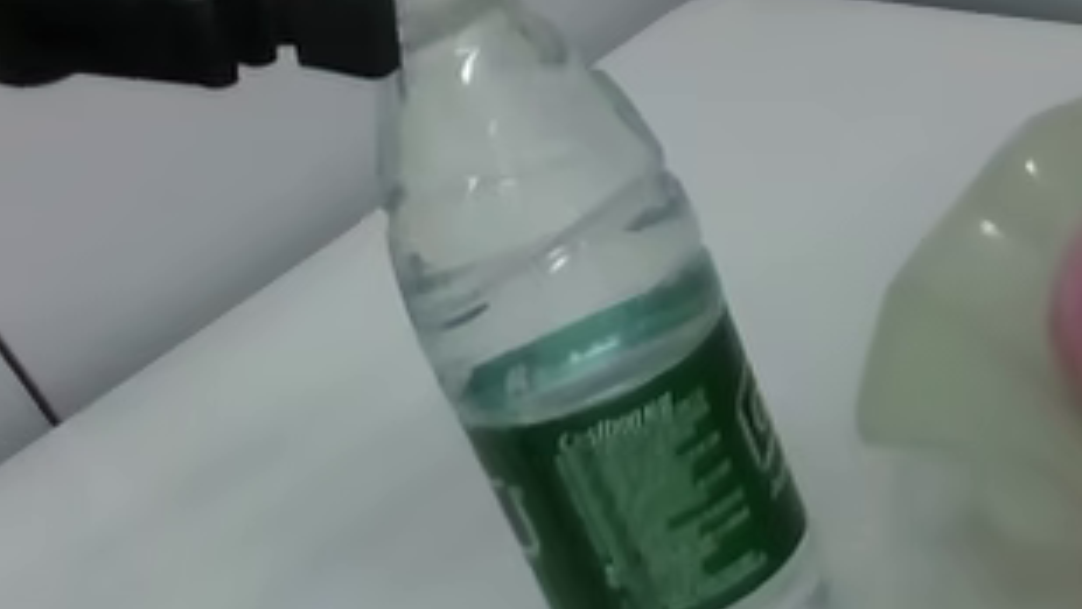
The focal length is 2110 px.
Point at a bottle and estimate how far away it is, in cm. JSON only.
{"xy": [558, 278], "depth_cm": 41.2}
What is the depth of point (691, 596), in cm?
44.7
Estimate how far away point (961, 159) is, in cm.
67.5
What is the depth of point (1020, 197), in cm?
52.4
